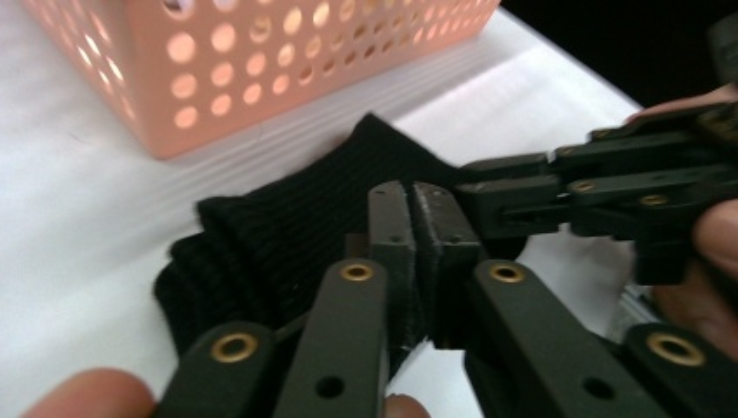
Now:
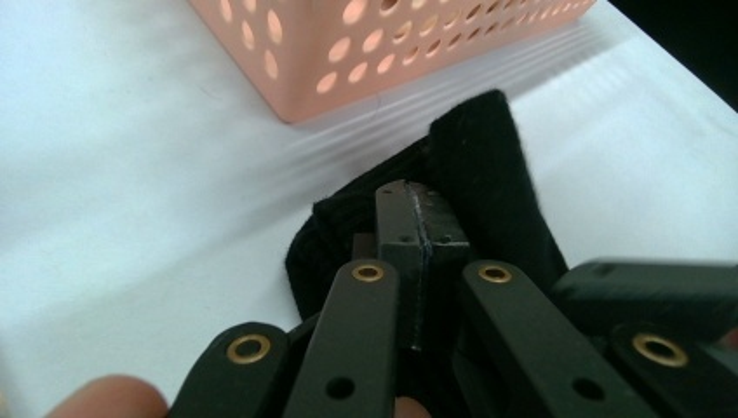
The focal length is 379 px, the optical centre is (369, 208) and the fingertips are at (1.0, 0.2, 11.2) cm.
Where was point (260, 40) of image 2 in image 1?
[114, 85]
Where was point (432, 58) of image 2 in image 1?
[309, 85]
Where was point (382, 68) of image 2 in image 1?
[250, 99]
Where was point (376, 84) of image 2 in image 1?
[253, 114]
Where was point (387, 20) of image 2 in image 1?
[228, 54]
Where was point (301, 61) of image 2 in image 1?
[146, 100]
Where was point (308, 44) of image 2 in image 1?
[143, 84]
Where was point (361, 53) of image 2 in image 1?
[213, 87]
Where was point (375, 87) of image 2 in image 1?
[254, 117]
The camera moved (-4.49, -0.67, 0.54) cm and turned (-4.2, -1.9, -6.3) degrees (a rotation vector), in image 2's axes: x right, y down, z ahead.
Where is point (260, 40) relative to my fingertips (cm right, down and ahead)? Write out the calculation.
Match in image 1: (114, 85)
Lens distortion: small
Without the rotation = (114, 85) rotated by (4.2, 1.9, 6.3) degrees = (141, 29)
Disparity in x = 141 − 260 = -119 px
Pixels from centre = 141 − 369 = -228 px
Depth = (focal length × move right − pixels from centre × move ahead) / disparity = (379 × (-4.49) − (-228) × 0.54) / (-119) = (-1701.71 − (-123.12)) / (-119) = -1578.59 / (-119) = 13.3 cm
Right of the camera = (x − centre x) × depth / focal length = (260 − 369) × 13.3 / 379 = -3.8 cm
Down from the camera = (y − centre y) × depth / focal length = (40 − 208) × 13.3 / 379 = -5.9 cm
From the fingertips = (right, down, depth) − fingertips = (-3.8, -5.9, 13.3) − (1.0, 0.2, 11.2) = (-4.8, -6.1, 2.1) cm
Between the fingers? no
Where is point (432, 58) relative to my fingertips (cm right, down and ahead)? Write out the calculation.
Match in image 1: (309, 85)
Lens distortion: small
Without the rotation = (309, 85) rotated by (4.2, 1.9, 6.3) degrees = (336, 49)
Disparity in x = 336 − 432 = -96 px
Pixels from centre = 336 − 369 = -33 px
Depth = (focal length × move right − pixels from centre × move ahead) / disparity = (379 × (-4.49) − (-33) × 0.54) / (-96) = (-1701.71 − (-17.82)) / (-96) = -1683.89 / (-96) = 17.5 cm
Right of the camera = (x − centre x) × depth / focal length = (432 − 369) × 17.5 / 379 = 2.9 cm
Down from the camera = (y − centre y) × depth / focal length = (58 − 208) × 17.5 / 379 = -6.9 cm
From the fingertips = (right, down, depth) − fingertips = (2.9, -6.9, 17.5) − (1.0, 0.2, 11.2) = (1.9, -7.1, 6.3) cm
Between the fingers? no
